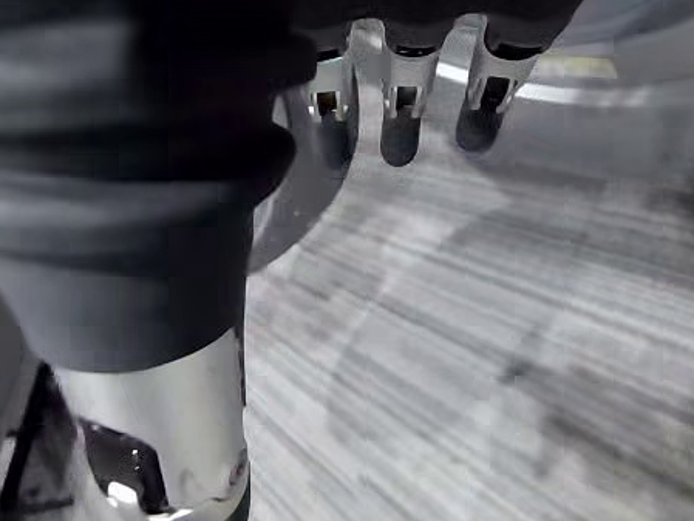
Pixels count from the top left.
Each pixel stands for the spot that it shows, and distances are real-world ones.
What's the straight distance from pixel x=190, y=135 over to pixel x=295, y=469? 86.9cm
Find the distance between pixel x=578, y=68 and the camera. 39.0cm
what's the real distance pixel x=581, y=347 to pixel x=48, y=266 60.1cm
I'm wondering how far pixel x=394, y=348 is from pixel x=144, y=121. 70.7cm
Need depth of pixel x=190, y=135 from the camera. 5.1cm
Which one is farther, camera-wise: pixel x=144, y=121 or pixel x=394, y=348? pixel x=394, y=348
In this image, which is closer: pixel x=295, y=469 or pixel x=48, y=266? pixel x=48, y=266
